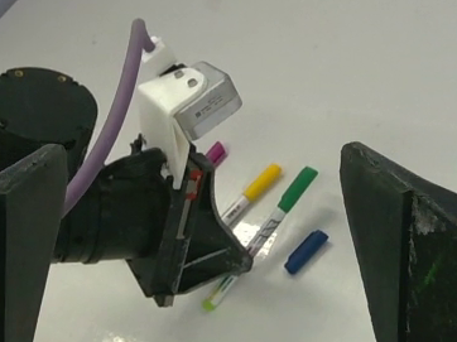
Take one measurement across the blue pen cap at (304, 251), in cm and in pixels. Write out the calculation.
True size: about 4.2 cm
Endpoints: (286, 270), (324, 232)
Apparent size = sqrt((324 - 286)^2 + (270 - 232)^2) = 54 px
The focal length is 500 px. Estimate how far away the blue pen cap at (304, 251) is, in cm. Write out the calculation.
Depth = focal length * true size / apparent size = 500 * 4.2 / 54 = 38.9 cm
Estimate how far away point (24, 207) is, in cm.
11.5
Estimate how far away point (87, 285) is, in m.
0.444
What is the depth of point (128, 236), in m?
0.304
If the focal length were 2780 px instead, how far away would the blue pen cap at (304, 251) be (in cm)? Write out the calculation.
Depth = focal length * true size / apparent size = 2780 * 4.2 / 54 = 216.2 cm
